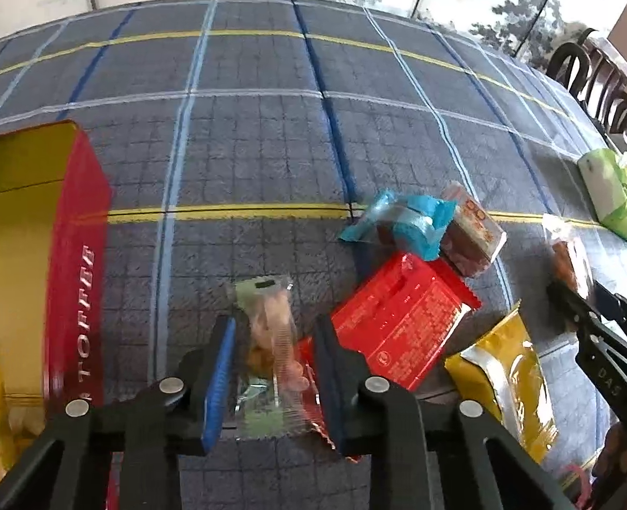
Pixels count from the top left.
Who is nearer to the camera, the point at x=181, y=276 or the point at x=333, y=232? The point at x=181, y=276.
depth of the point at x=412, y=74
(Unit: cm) 27.6 centimetres.
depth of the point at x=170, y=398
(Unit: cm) 6.9 centimetres.
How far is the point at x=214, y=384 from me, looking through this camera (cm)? 7.8 centimetres.
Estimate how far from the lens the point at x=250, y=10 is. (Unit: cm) 28.3 centimetres.
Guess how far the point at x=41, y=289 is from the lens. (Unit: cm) 12.0 centimetres.
